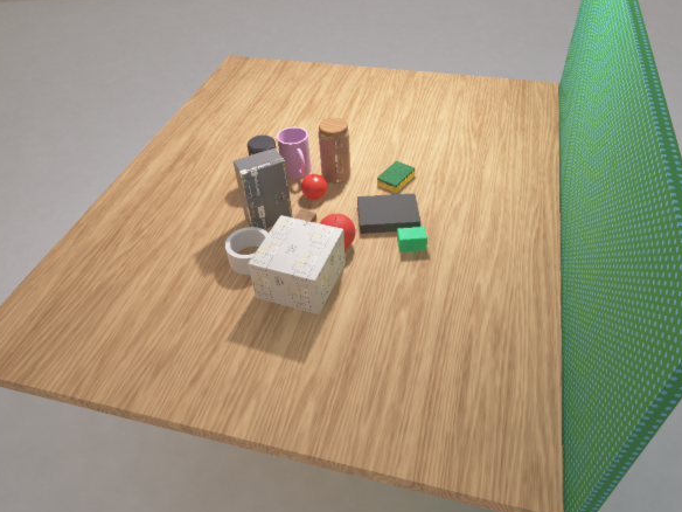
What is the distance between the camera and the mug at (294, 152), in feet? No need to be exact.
4 ft
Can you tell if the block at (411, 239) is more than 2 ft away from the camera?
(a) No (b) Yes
b
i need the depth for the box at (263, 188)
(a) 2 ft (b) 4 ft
b
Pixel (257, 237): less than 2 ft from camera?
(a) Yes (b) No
b
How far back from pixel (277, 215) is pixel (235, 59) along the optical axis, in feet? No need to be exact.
2 ft
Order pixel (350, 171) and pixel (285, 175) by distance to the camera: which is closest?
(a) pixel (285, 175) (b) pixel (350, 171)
a
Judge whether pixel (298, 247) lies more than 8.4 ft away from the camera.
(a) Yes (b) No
b
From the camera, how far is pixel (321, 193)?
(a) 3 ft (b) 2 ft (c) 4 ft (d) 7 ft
c
